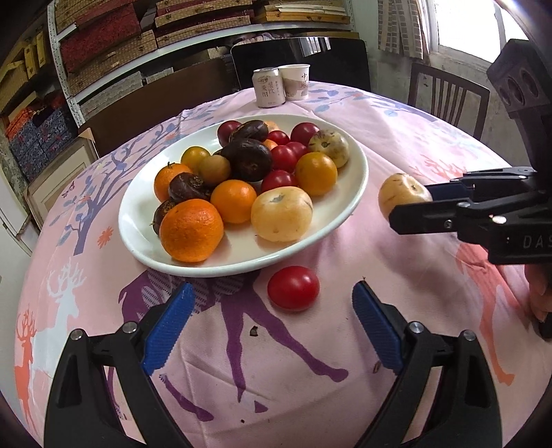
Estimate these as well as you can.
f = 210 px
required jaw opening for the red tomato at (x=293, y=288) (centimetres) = 3.1
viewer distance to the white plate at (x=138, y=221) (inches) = 7.2
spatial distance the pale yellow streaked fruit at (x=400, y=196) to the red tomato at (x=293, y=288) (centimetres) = 8.6
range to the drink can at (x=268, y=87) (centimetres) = 38.0
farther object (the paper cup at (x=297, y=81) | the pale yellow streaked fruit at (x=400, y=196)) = paper cup
